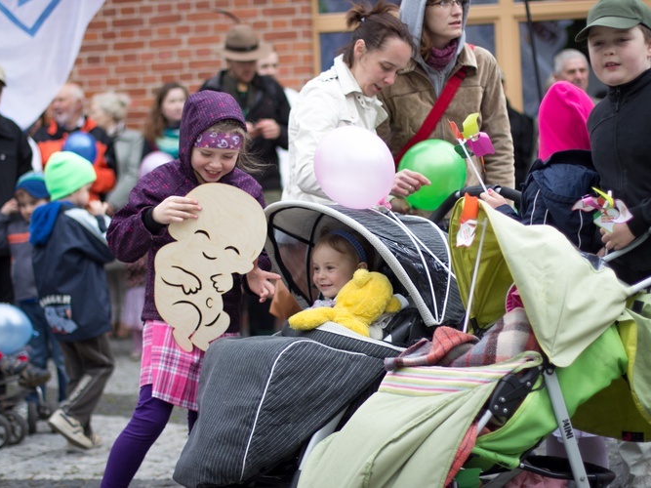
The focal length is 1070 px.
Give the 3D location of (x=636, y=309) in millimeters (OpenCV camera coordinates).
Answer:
(1005, 213, 3447)

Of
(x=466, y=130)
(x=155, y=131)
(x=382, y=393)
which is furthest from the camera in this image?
(x=155, y=131)

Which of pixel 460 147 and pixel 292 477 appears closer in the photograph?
pixel 292 477

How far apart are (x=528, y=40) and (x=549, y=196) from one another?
234 inches

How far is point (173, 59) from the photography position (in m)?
9.36

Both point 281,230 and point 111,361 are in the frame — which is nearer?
point 281,230

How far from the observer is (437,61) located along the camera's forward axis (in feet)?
15.7

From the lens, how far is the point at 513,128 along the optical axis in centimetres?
759

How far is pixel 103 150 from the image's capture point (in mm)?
8765

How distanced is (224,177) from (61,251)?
2144mm

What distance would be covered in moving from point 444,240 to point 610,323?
0.90m

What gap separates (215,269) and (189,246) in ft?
0.44

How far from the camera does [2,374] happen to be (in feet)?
22.1

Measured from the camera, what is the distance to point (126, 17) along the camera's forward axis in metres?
9.42

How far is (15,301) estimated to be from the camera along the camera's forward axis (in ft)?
23.9

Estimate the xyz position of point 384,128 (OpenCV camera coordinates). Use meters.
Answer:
(0.27, -0.53, 4.93)

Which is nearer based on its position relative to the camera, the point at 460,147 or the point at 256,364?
the point at 256,364

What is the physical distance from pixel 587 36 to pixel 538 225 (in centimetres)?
99

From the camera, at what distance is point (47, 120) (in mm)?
8892

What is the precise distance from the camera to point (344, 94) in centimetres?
449

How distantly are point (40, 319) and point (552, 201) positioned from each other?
4.32 m

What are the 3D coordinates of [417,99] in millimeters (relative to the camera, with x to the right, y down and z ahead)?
(418, -661, 4869)

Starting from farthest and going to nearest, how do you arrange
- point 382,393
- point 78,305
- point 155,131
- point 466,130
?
point 155,131, point 78,305, point 466,130, point 382,393
